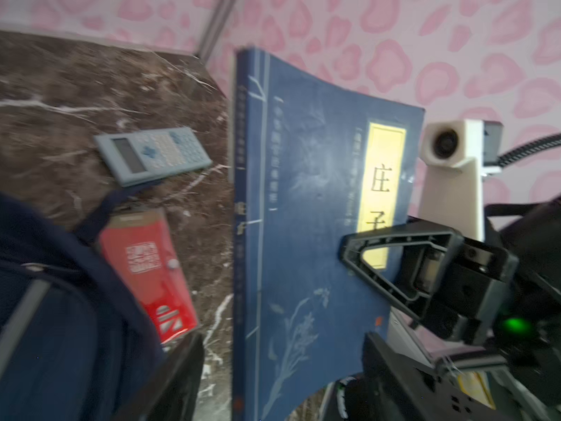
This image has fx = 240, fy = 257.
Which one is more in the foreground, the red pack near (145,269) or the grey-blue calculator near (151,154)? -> the red pack
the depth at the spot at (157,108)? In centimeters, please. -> 45.0 centimeters
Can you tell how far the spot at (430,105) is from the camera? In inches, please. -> 18.5 inches
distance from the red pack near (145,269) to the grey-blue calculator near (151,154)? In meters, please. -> 0.172 meters
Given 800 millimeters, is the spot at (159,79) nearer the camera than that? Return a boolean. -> true
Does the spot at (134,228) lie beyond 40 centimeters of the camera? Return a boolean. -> false
